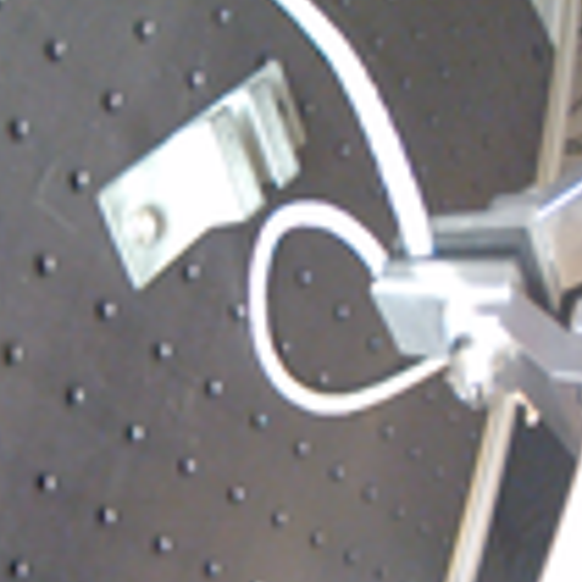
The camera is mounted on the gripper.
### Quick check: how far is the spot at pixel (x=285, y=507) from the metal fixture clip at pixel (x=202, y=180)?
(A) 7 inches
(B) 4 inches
B

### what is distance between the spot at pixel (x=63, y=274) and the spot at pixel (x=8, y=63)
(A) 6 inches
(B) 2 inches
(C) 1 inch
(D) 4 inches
B

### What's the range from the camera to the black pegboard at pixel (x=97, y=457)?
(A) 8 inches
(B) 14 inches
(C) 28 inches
A

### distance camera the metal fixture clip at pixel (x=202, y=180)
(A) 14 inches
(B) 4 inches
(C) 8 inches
C

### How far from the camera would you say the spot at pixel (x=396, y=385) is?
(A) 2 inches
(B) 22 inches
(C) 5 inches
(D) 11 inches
D

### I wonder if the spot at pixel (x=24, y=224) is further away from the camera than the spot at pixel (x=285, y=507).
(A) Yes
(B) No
B

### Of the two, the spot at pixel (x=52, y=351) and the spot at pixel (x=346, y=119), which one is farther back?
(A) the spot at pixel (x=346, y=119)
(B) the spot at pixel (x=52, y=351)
A

